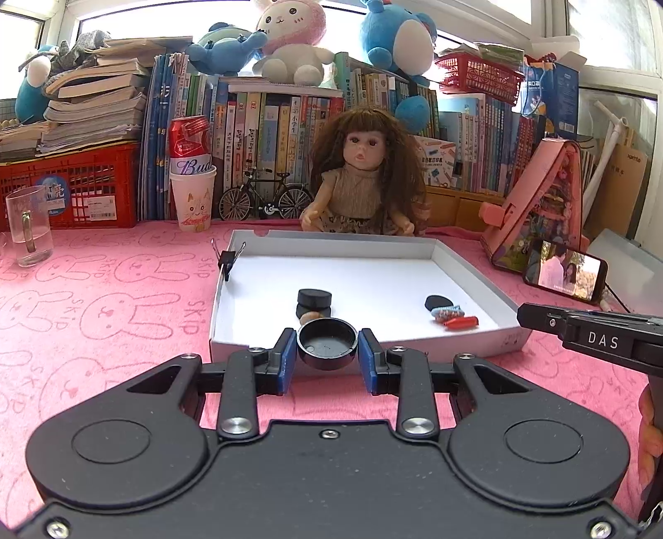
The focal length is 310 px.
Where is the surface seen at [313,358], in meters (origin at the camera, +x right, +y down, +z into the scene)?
(-0.008, 0.049, 0.149)

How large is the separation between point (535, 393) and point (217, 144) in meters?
0.562

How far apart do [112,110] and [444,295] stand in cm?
57.6

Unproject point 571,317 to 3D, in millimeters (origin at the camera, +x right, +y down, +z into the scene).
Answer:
(140, 33, 137)

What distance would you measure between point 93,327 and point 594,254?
33.63 inches

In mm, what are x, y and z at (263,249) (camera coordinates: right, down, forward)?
(-88, -16, 408)

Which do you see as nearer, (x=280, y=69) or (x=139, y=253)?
(x=139, y=253)

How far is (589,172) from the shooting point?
23.43 inches

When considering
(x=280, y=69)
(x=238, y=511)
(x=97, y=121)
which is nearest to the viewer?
(x=238, y=511)

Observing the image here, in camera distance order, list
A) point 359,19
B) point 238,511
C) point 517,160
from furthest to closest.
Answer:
1. point 517,160
2. point 359,19
3. point 238,511

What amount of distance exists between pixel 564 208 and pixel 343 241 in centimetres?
39.6

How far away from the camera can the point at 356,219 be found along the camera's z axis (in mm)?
508

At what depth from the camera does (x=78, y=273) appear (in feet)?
0.976

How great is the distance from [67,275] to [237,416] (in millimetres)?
386

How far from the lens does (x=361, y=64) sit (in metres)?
0.531

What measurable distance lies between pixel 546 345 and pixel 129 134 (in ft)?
2.192

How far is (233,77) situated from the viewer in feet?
1.518

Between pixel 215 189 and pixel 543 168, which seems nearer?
pixel 543 168

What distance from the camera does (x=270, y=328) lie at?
0.269 metres

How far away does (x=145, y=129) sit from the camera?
16.84 inches

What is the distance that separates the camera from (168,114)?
0.425 meters

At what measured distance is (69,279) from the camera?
0.280 meters

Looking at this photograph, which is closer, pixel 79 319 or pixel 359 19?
pixel 79 319
